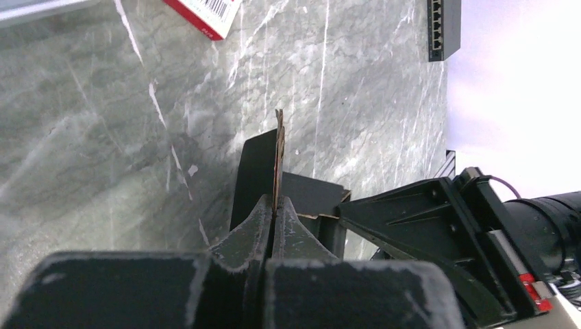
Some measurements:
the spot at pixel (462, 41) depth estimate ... 611 millimetres
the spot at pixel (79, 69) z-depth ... 153 millimetres
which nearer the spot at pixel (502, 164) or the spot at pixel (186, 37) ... the spot at pixel (186, 37)
